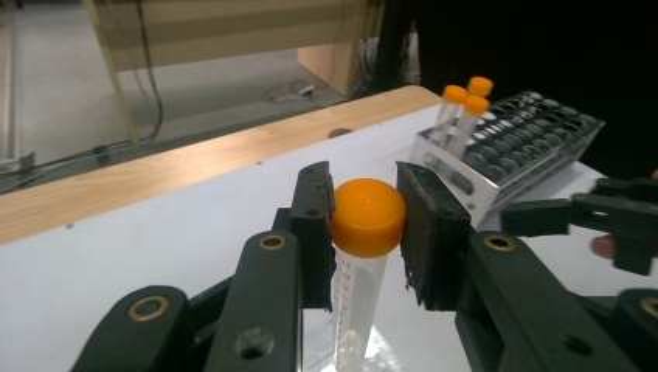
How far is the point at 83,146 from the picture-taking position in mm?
1473

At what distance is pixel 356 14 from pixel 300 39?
0.33 m

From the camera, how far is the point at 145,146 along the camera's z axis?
1.50 meters

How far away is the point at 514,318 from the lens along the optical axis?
0.05 m

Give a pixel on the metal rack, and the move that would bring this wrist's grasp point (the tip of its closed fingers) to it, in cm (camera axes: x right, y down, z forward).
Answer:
[503, 143], offset (17.8, -5.1, 24.5)

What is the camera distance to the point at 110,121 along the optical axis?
5.381 ft

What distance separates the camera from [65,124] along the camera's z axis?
1.58 meters

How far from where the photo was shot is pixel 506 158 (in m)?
0.34

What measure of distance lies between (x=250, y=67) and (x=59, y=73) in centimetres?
110.6

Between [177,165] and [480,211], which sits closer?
[480,211]

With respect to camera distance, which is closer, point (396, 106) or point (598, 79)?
point (396, 106)

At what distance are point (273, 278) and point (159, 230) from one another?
302 millimetres

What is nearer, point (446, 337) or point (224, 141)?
point (446, 337)

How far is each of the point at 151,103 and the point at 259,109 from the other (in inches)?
21.93

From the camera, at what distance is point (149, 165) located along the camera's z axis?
42.1cm

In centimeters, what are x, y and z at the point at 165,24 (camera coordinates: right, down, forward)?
(-61.1, -61.0, 126.1)

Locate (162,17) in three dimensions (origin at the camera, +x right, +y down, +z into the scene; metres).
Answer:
(-0.614, -0.624, 1.242)

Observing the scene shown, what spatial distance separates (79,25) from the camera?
255.5 cm
